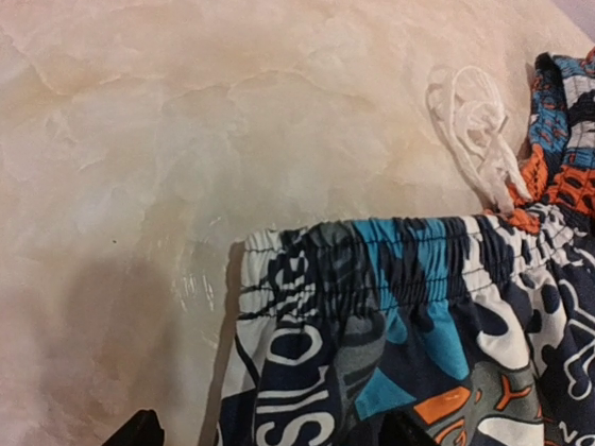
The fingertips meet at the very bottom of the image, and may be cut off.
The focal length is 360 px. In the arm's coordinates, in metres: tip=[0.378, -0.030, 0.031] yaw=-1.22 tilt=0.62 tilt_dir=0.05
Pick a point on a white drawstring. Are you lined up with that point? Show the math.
White drawstring: pixel (469, 119)
Where the gripper would land, going straight down: (270, 433)
Error right in the image ≈ 0.112 m
Error up in the image ≈ 0.128 m
Image right, in the arm's axes = (cos(yaw), sin(yaw)) = (cos(-1.22), sin(-1.22)) = (0.344, -0.939)
Image up, in the arm's axes = (-sin(yaw), cos(yaw)) = (0.939, 0.344)
Move = error right · image right + error up · image up = 0.112 · (0.344, -0.939) + 0.128 · (0.939, 0.344) = (0.159, -0.061) m
New position = tip + move = (0.378, -0.030) + (0.159, -0.061) = (0.537, -0.091) m
Distance to move = √(0.159² + (-0.061)²) = 0.170 m
Lined up (within 0.02 m)? 0.170 ≥ 0.02, so no
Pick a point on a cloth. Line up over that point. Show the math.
Cloth: pixel (464, 325)
Where the gripper would land, going straight down: (270, 433)
Error right in the image ≈ 0.068 m
Error up in the image ≈ 0.027 m
Image right, in the arm's axes = (cos(yaw), sin(yaw)) = (cos(-1.22), sin(-1.22)) = (0.344, -0.939)
Image up, in the arm's axes = (-sin(yaw), cos(yaw)) = (0.939, 0.344)
Move = error right · image right + error up · image up = 0.068 · (0.344, -0.939) + 0.027 · (0.939, 0.344) = (0.049, -0.055) m
New position = tip + move = (0.378, -0.030) + (0.049, -0.055) = (0.427, -0.085) m
Distance to move = √(0.049² + (-0.055)²) = 0.074 m
Lined up before the move (within 0.02 m)? 0.074 ≥ 0.02, so no
